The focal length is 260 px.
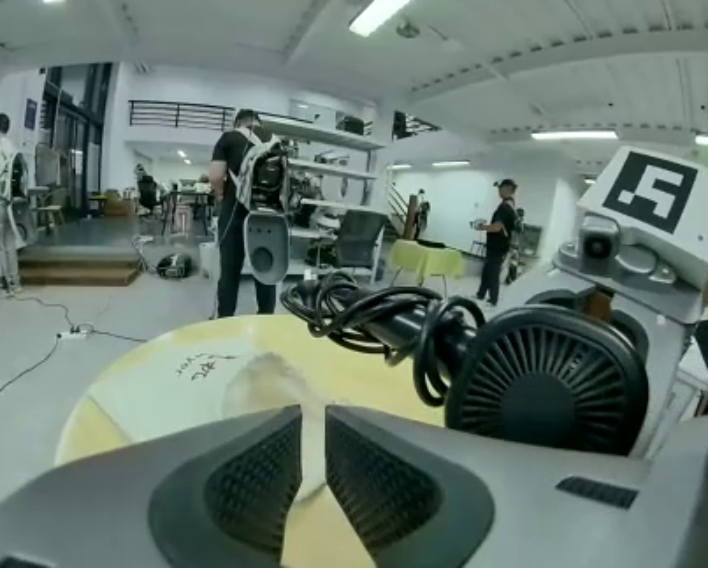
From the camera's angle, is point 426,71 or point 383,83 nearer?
point 426,71

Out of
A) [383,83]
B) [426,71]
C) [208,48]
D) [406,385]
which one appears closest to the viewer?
[406,385]

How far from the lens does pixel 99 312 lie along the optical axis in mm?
1594

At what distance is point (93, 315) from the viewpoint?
1524 millimetres

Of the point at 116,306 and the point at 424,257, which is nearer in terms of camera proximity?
the point at 116,306

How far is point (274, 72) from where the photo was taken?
10.020ft

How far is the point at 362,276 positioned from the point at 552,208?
15.135 feet

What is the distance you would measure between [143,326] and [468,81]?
451.5cm

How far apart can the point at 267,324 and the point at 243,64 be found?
3999 millimetres

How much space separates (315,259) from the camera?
350.9cm

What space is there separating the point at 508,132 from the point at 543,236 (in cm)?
230.4

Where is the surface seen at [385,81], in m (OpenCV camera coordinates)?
(0.576, -3.045, 3.485)

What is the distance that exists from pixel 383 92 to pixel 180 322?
420.6 centimetres

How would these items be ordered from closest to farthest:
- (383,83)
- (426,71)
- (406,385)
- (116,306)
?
(406,385) → (116,306) → (426,71) → (383,83)

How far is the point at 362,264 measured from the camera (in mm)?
2966

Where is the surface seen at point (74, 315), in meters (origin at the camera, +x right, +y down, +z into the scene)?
(-2.209, 0.271, 1.422)

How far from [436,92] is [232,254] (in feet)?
12.200

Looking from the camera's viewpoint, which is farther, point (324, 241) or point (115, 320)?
point (324, 241)

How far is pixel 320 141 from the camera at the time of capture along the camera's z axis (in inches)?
129.83

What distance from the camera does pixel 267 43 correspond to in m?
2.467

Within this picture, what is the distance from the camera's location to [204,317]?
200.3 cm

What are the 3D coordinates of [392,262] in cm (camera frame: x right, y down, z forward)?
(54.7, -29.6, 375.4)

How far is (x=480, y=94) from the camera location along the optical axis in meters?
3.308
